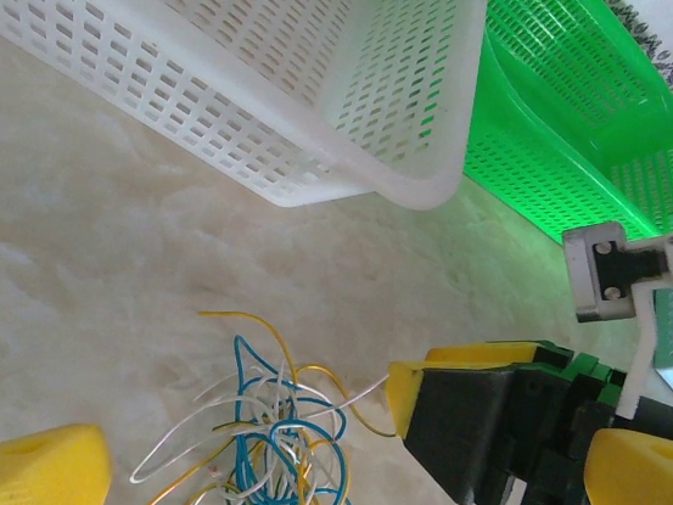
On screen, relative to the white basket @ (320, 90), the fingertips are lower.
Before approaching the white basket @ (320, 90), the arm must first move 1.9 cm left and 4.2 cm up.
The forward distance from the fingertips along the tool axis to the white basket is 28.4 cm.
